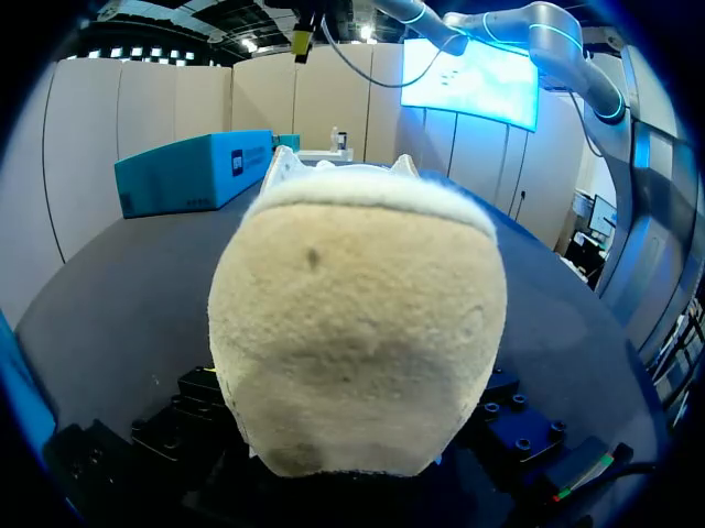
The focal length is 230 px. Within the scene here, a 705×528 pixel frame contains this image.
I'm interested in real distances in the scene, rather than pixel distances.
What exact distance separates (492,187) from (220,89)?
3165 millimetres

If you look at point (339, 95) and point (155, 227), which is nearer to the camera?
point (155, 227)

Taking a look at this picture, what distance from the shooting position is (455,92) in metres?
1.190

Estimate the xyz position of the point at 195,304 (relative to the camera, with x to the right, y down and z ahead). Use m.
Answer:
(-0.134, 0.030, 0.169)

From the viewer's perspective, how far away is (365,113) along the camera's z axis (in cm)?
182.0

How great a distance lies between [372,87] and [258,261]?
92.04 inches

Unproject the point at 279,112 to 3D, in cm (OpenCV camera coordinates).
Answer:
(-74.2, -163.8, 195.3)

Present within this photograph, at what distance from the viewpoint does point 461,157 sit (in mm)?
1820

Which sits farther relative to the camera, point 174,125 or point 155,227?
point 174,125

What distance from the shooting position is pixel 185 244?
0.834 feet

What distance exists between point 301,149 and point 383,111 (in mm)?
914

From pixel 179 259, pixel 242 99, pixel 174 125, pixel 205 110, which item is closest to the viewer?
pixel 179 259

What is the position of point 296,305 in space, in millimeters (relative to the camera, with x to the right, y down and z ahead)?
(-9, 6, 40)

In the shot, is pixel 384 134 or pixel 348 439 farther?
pixel 384 134

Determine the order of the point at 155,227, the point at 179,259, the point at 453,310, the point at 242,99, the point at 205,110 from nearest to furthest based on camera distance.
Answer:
the point at 453,310 → the point at 179,259 → the point at 155,227 → the point at 205,110 → the point at 242,99

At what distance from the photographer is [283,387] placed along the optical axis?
0.042 m

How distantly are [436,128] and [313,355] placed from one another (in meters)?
2.281

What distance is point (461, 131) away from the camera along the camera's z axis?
1.684 metres

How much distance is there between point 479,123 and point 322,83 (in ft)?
5.041

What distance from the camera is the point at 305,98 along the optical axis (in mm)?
1829

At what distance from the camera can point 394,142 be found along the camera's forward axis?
6.282ft

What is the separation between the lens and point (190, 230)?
29.0cm

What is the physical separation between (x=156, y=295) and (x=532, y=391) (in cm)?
33.3
